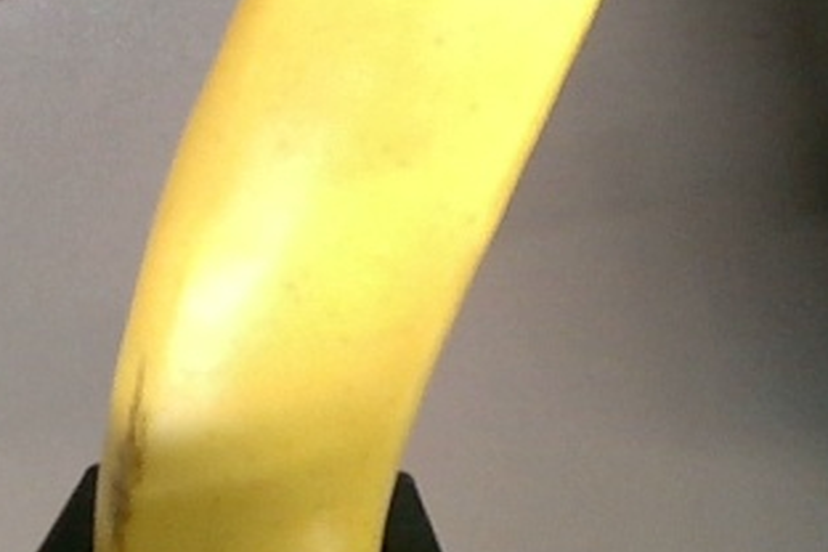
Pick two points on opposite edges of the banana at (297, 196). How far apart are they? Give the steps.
True size: about 3.5 cm
Endpoints: (176, 159), (482, 255)
Size in pixels = sqrt((482 - 176)^2 + (255 - 159)^2) = 321 px
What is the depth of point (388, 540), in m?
0.137
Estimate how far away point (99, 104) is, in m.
0.281
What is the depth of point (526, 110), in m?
0.106
